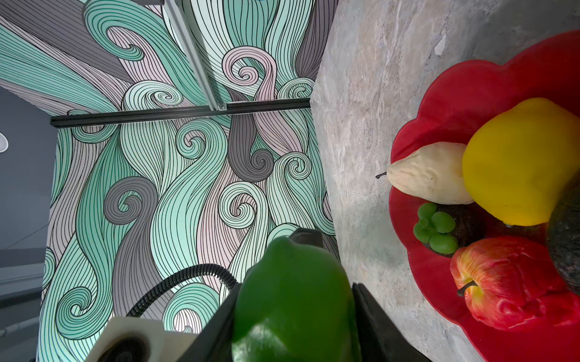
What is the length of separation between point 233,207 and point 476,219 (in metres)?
0.704

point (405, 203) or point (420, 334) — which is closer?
point (405, 203)

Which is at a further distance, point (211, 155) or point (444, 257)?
point (211, 155)

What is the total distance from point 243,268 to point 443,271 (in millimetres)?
635

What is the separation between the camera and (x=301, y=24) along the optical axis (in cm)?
57.0

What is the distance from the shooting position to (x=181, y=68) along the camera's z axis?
638 millimetres

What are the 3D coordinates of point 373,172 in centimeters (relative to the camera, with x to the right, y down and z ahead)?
(15.9, -1.1, 43.4)

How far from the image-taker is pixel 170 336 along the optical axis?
12.2cm

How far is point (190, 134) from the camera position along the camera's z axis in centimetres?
80.5

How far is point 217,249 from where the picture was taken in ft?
2.381

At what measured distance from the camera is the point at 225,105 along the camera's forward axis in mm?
828

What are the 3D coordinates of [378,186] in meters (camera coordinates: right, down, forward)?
(0.166, 0.016, 0.419)

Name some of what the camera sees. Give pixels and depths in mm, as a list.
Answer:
- grey desk (361, 125): 459 mm

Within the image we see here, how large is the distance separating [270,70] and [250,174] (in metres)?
0.365

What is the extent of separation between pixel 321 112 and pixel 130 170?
72.0 cm

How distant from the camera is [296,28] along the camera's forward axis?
1.896 ft

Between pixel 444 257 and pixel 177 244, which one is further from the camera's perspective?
pixel 177 244

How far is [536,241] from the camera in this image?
0.585 ft
